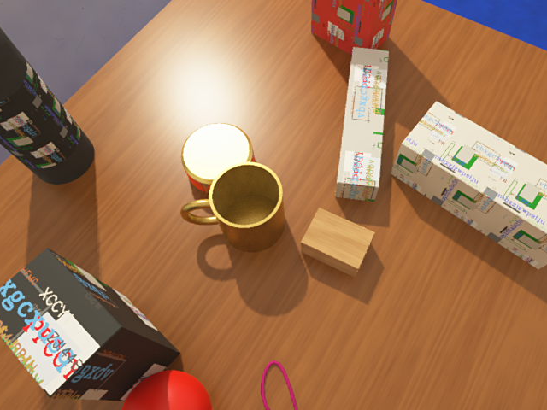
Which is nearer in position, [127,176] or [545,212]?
[545,212]

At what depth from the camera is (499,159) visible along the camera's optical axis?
0.454m

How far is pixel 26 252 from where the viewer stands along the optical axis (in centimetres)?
51.7

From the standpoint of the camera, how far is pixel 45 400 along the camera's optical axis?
1.472 feet

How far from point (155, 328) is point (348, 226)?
0.749 feet

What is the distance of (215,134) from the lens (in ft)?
1.734

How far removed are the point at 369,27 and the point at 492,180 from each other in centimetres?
25.1

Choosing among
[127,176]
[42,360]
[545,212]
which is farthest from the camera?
[127,176]

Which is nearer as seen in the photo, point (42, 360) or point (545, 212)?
point (42, 360)

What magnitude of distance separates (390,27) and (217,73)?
0.251 m

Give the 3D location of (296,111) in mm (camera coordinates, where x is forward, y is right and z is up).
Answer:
(579, 31, 124)

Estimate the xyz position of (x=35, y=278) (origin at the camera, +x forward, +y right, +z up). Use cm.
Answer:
(33.0, -17.4, -5.4)

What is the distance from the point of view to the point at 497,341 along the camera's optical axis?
1.450 ft

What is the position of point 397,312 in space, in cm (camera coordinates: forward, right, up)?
(46.1, 13.3, -11.4)

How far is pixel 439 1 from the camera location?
178.7cm

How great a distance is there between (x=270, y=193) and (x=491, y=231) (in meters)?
0.252

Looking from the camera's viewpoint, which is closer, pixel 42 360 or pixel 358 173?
pixel 42 360

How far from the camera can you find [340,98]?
584 mm

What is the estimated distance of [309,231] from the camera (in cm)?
47.1

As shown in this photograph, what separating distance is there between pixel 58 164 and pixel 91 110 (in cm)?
11.2

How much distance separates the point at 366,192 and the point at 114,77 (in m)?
0.385

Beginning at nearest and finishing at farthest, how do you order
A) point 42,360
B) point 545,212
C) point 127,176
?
point 42,360
point 545,212
point 127,176

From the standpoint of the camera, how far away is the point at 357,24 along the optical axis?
1.843 feet
